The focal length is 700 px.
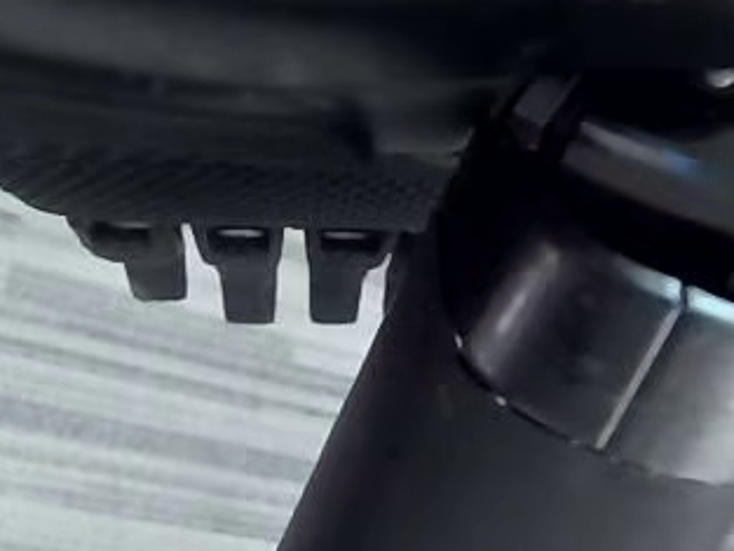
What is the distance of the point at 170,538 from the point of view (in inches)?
21.23

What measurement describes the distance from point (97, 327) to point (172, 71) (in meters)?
0.571

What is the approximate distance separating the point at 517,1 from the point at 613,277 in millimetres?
18

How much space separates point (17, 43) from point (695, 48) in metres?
0.046

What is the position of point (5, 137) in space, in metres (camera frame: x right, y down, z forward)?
(-0.033, -0.012, 0.066)

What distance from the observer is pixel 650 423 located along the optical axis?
0.156ft

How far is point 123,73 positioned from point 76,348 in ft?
1.854

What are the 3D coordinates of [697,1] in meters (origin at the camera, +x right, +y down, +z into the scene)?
(0.020, -0.016, 0.048)

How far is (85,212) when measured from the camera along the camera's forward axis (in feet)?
0.284

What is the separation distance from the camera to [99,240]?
0.349ft

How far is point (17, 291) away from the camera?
57.1 cm

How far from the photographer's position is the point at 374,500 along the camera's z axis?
53 mm

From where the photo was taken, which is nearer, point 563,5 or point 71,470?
point 563,5

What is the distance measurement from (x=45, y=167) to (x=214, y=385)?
54.9 cm

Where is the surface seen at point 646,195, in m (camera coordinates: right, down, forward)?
(0.019, -0.005, 0.051)

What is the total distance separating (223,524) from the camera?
0.559 metres

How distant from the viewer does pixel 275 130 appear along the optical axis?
0.210 ft

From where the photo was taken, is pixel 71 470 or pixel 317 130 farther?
pixel 71 470

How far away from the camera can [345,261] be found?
11.9cm

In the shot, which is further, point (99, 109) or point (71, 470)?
point (71, 470)

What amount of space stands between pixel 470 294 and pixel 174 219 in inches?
1.98
